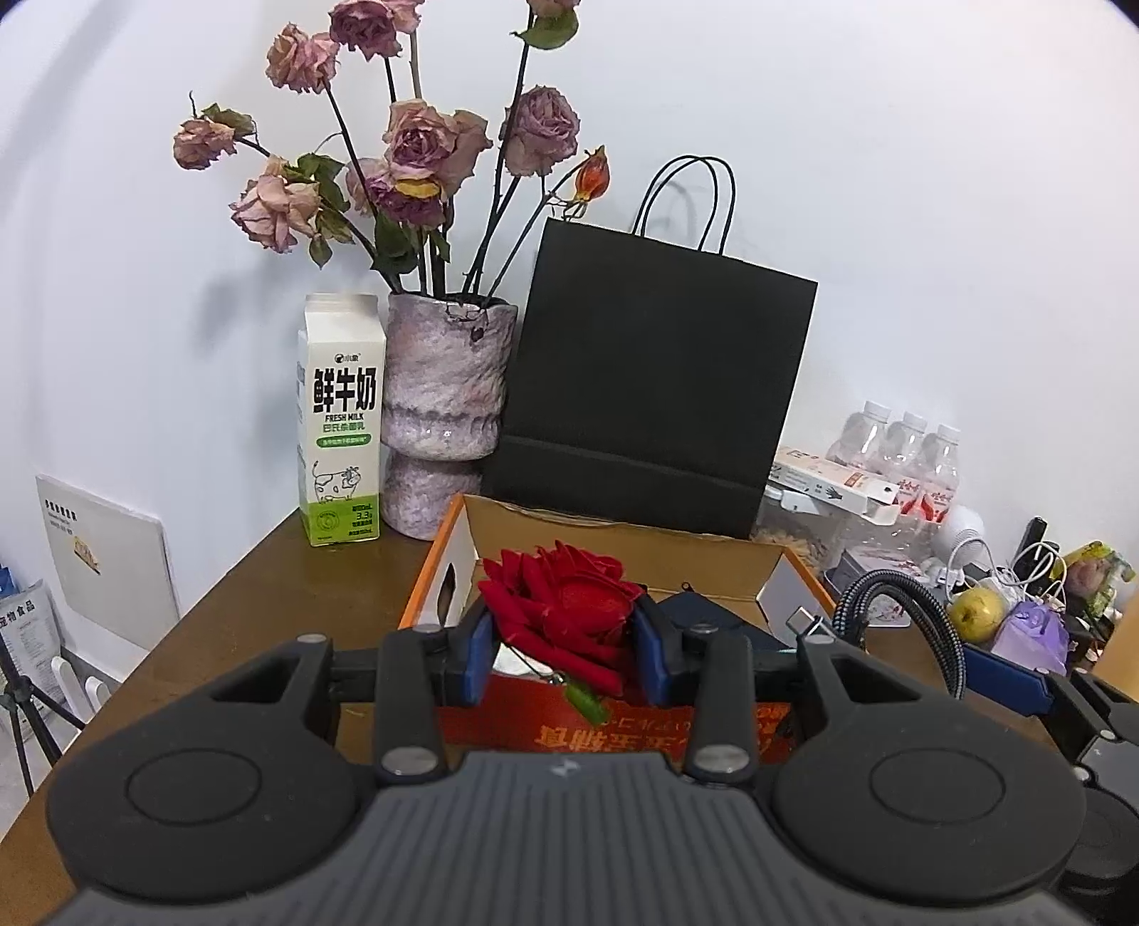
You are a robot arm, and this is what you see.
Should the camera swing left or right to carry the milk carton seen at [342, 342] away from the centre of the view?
right
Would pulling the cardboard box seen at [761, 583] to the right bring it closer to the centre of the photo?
no
